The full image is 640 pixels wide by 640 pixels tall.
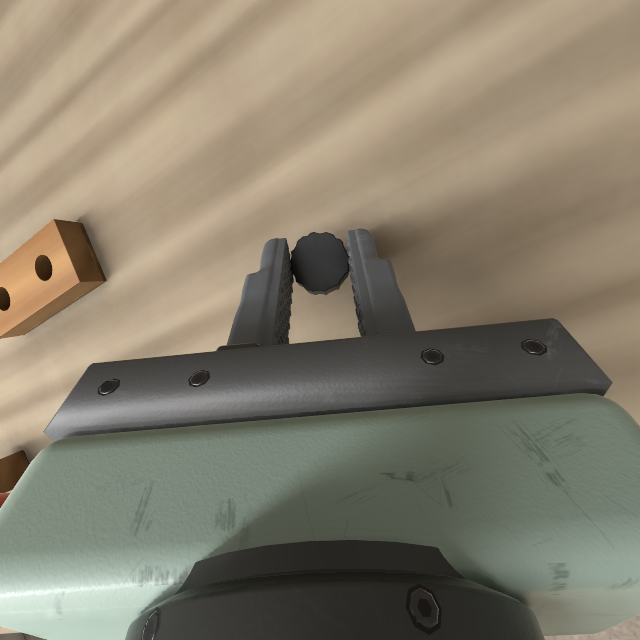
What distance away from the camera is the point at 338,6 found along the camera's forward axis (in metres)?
0.183

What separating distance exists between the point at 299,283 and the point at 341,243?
0.026 metres

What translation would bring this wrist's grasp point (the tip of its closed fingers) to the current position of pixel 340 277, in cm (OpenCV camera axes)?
(1.0, 1.3, -0.8)

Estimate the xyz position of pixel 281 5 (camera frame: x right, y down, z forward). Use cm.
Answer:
(-2.2, -17.8, 19.3)

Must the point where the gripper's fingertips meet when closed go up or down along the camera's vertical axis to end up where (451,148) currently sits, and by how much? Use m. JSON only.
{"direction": "up", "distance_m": 0.056}

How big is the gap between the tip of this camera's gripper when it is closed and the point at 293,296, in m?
0.058

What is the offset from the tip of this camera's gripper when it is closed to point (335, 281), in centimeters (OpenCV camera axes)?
(0.7, 1.4, -0.8)

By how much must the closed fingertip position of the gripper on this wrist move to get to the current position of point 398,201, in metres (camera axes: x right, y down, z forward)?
(0.043, -0.033, 0.025)

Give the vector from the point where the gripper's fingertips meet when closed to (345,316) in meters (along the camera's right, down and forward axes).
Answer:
(0.016, 0.030, 0.043)

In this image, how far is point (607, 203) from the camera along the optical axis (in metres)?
0.155

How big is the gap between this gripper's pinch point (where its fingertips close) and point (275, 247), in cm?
2.3

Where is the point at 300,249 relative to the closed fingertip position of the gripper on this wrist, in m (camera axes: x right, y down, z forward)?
(-0.008, 0.000, -0.006)

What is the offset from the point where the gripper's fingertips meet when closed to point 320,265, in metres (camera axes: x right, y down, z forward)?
(0.001, 0.007, -0.007)

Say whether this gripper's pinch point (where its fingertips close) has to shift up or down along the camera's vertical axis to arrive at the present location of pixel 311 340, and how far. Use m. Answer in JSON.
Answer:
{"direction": "down", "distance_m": 0.045}

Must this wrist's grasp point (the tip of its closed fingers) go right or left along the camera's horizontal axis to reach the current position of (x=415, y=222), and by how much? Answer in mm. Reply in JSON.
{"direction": "right", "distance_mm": 52}

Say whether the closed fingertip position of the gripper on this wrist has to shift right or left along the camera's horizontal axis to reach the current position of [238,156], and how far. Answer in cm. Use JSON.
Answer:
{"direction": "left", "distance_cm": 5.1}

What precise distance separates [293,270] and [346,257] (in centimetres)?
2.5

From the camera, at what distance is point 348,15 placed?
18.2 cm

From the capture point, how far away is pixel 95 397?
74 millimetres

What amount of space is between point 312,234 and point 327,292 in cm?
2.8
